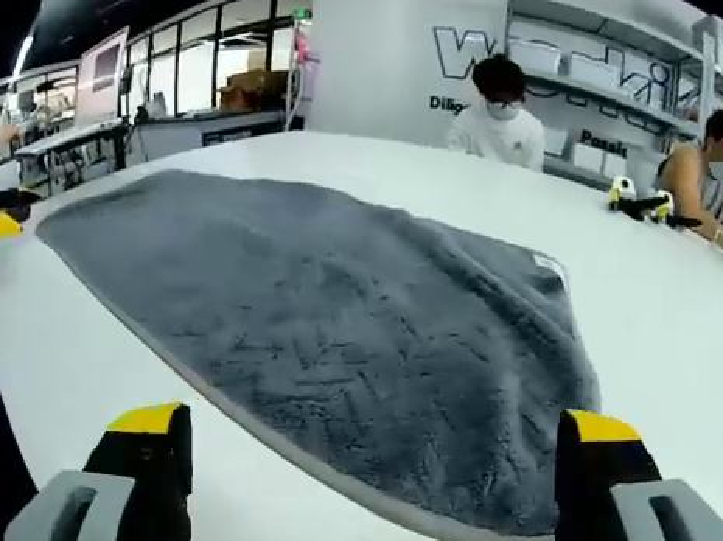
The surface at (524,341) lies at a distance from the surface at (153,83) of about 6.37 meters.
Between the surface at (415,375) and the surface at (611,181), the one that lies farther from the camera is the surface at (611,181).
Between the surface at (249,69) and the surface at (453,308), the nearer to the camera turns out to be the surface at (453,308).
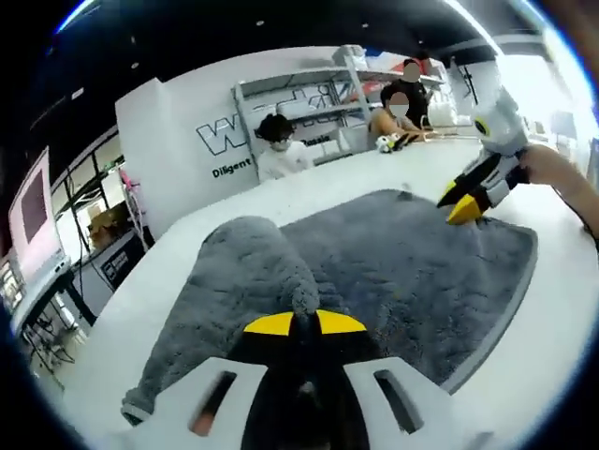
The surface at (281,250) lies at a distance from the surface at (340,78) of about 3.28 meters.
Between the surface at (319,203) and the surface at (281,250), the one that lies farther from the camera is the surface at (319,203).
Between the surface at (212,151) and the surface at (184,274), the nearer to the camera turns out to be the surface at (184,274).
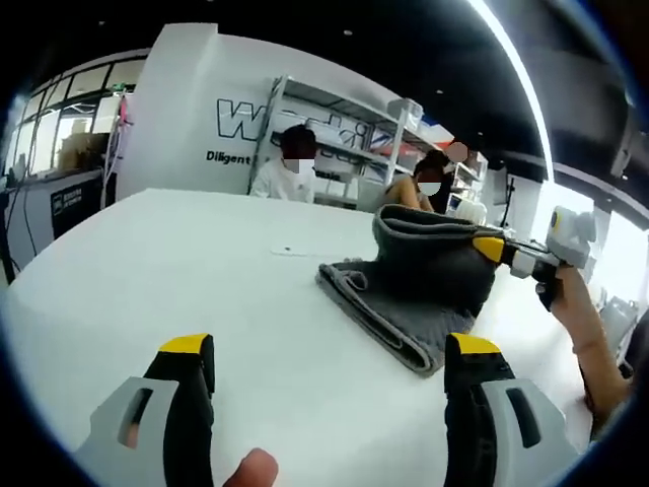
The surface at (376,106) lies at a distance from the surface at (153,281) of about 3.52 meters.
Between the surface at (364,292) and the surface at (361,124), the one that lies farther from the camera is the surface at (361,124).
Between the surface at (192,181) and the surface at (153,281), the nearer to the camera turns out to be the surface at (153,281).
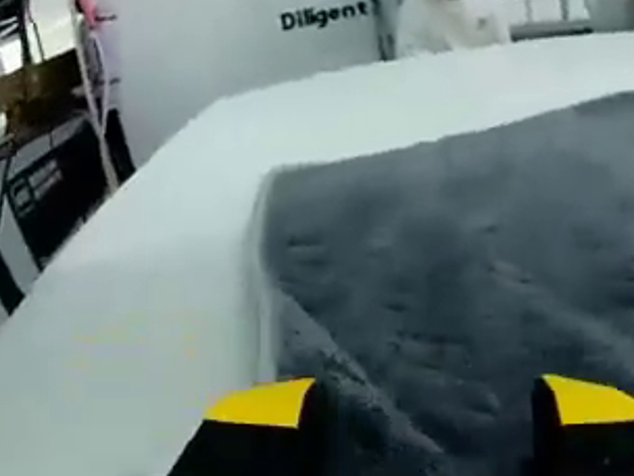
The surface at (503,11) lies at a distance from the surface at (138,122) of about 2.12 meters.
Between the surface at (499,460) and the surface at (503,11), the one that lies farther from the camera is the surface at (503,11).
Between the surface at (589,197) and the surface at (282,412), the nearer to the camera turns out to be the surface at (282,412).
